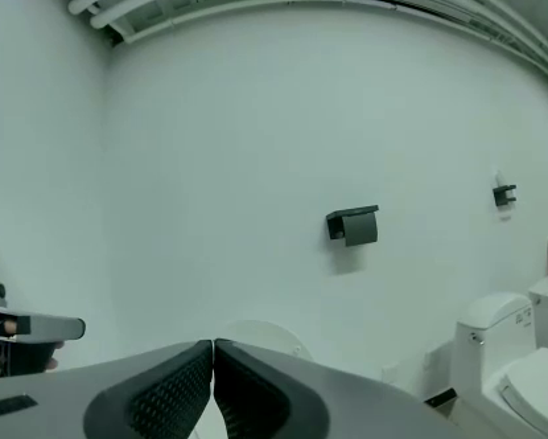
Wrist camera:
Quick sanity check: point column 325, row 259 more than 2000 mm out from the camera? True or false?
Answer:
false
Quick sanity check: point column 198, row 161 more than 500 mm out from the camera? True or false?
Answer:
true
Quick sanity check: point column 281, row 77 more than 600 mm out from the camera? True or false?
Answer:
true
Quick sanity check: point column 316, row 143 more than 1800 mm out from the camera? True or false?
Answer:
false
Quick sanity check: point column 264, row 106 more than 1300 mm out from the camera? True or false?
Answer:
false
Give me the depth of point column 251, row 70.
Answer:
Depth: 92.4 cm.
